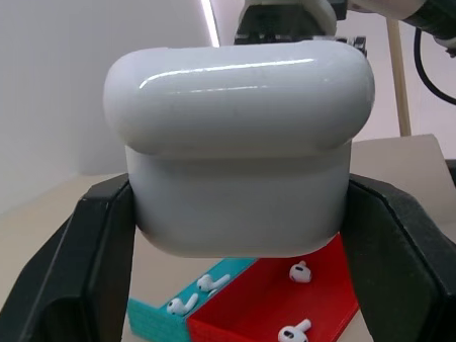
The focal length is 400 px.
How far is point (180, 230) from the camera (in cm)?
9.1
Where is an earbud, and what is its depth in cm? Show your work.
Position in the image: (292, 337)
Edges: (278, 336), (305, 336)
Apparent size = 305 - 278 = 27 px
True size: about 1.7 cm
Distance = focal length * true size / apparent size = 400 * 1.7 / 27 = 25.2 cm
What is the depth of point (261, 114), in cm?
7.3
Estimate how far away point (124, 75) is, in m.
0.07
